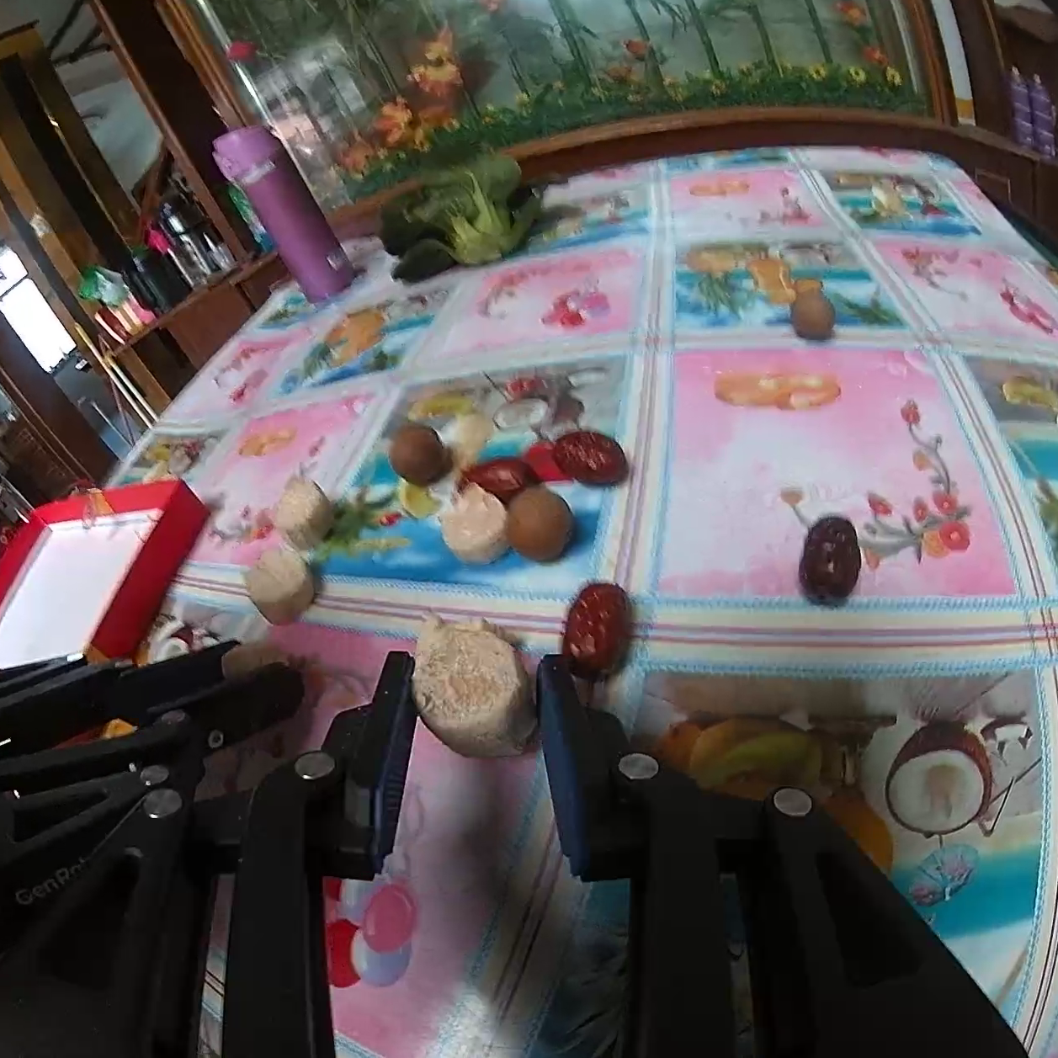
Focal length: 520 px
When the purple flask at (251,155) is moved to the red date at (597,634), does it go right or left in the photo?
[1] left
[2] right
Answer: [2]
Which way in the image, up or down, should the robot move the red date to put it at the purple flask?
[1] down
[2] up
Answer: [2]
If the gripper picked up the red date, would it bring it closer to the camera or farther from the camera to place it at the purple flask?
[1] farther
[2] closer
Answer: [1]
